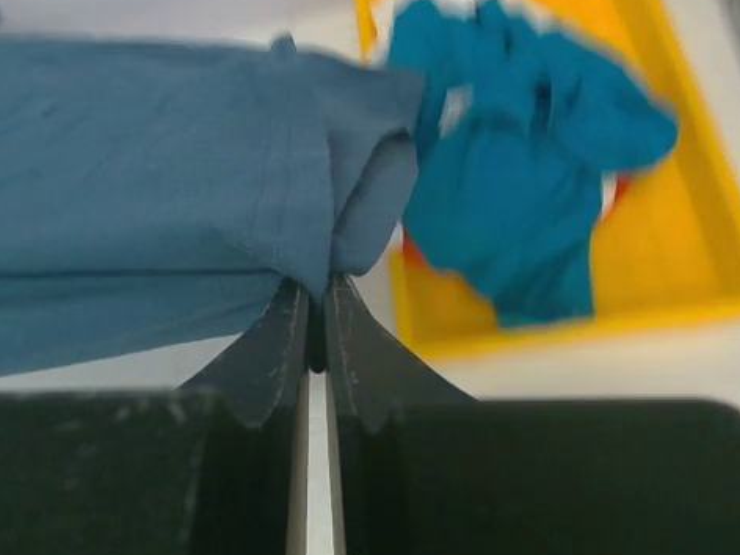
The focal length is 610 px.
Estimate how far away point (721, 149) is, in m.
0.434
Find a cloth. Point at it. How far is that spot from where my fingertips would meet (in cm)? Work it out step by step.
Where the fingertips would meet: at (317, 283), depth ≈ 14.9 cm
Cloth: at (532, 115), depth ≈ 38.1 cm
Forward = object depth − fingertip depth = 38.1 − 14.9 = 23.2 cm
Right of the fingertips ≈ 13.2 cm
Down from the fingertips ≈ -7.7 cm
Straight-line distance = √(forward² + right² + down²) = √(23.2² + 13.2² + (-7.7)²) = 27.8 cm
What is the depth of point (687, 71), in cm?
46.2
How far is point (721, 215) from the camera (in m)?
0.431
